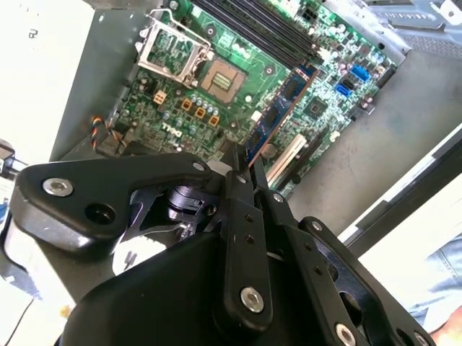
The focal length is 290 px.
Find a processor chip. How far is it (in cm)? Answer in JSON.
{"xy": [224, 79], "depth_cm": 32.3}
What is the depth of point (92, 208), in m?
0.07
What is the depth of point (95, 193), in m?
0.07
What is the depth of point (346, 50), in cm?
30.5
